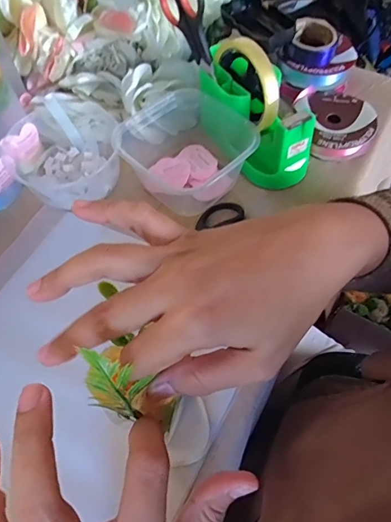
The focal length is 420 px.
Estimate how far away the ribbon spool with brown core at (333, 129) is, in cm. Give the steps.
Edges: (293, 106), (372, 106)
Real size: about 9.0 cm
Size in the image = 372 - 293 = 79 px
Depth = focal length * real size / size in the image = 420 * 9.0 / 79 = 47.8 cm
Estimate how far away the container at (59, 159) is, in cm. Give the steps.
Edges: (1, 155), (118, 155)
Real size: about 12.2 cm
Size in the image = 118 - 1 = 117 px
Depth = focal length * real size / size in the image = 420 * 12.2 / 117 = 43.8 cm
